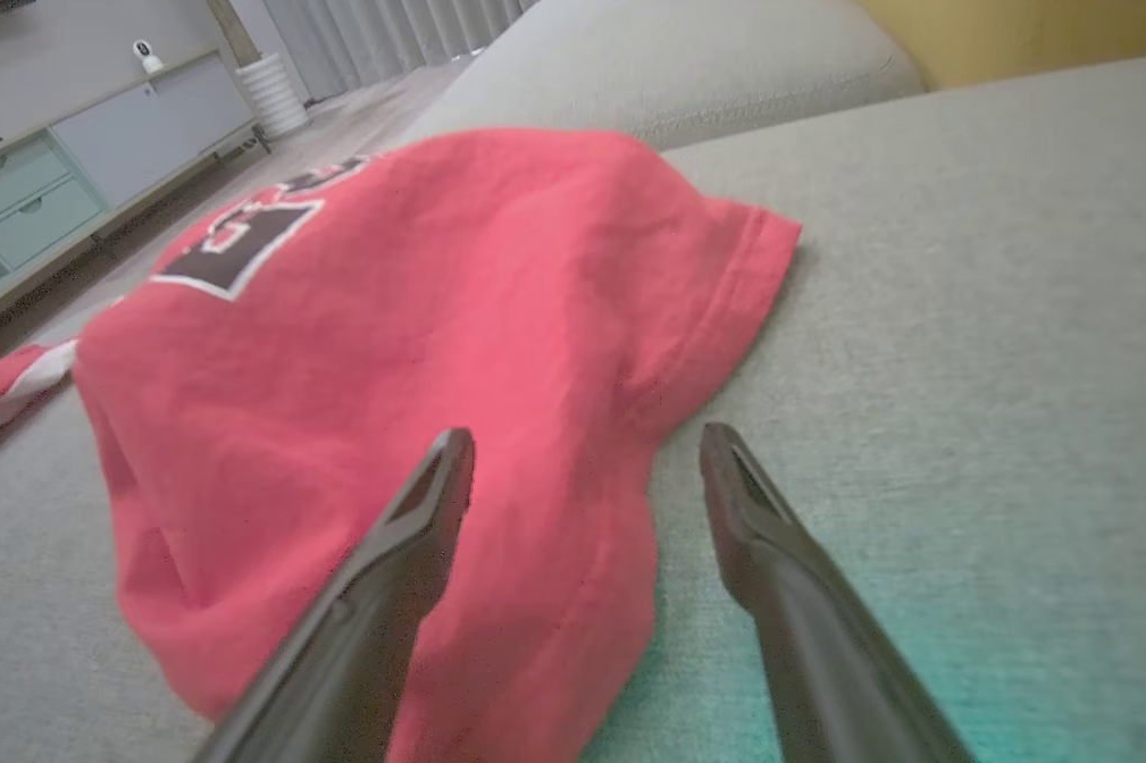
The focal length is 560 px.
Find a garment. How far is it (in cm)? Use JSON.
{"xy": [494, 282], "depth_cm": 15.1}
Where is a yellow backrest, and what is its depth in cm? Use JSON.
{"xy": [994, 11], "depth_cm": 37.8}
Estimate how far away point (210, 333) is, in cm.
13.6
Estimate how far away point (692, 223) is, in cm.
16.2
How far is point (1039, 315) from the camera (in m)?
0.14
